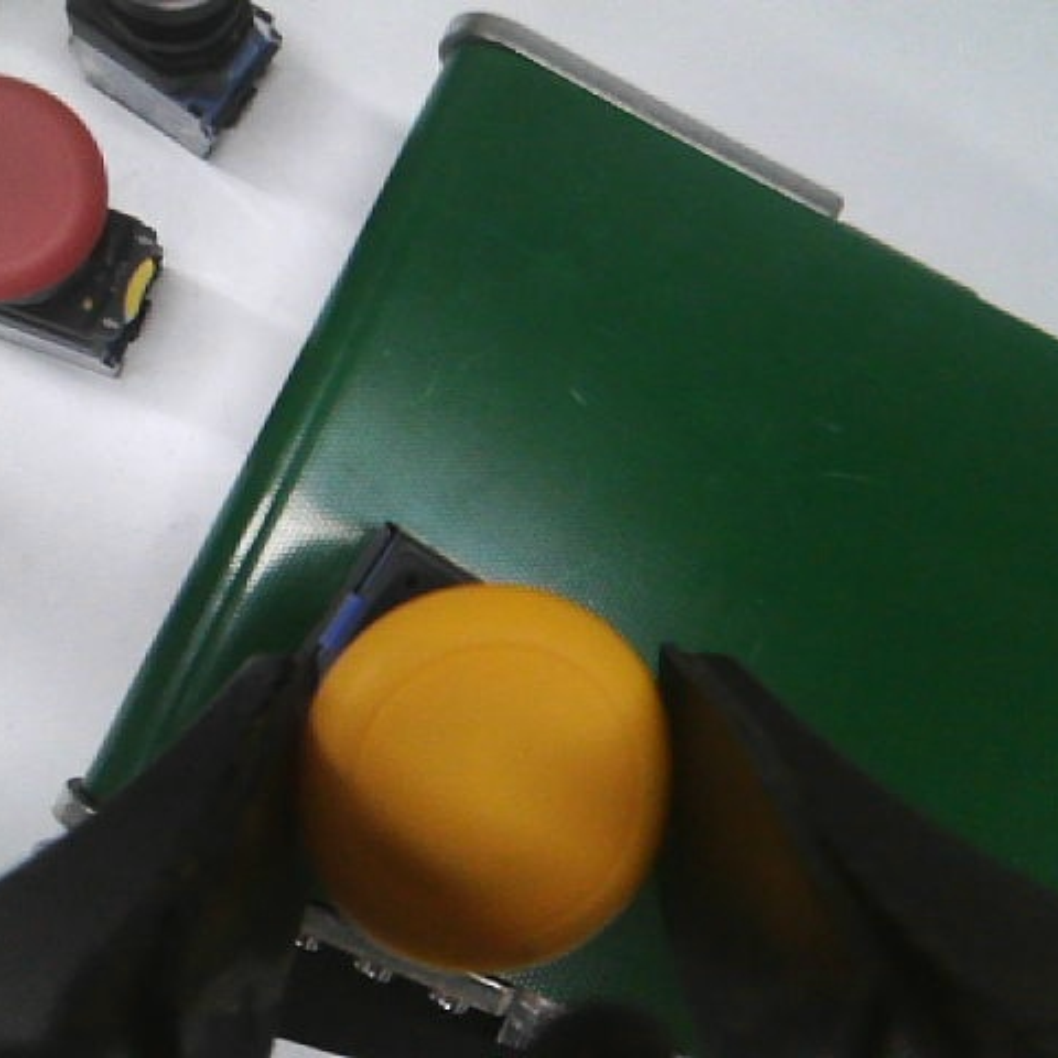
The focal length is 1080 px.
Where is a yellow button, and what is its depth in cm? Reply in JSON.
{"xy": [488, 765], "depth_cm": 10.8}
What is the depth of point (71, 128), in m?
0.180
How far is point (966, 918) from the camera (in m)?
0.070
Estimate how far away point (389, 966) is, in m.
0.186
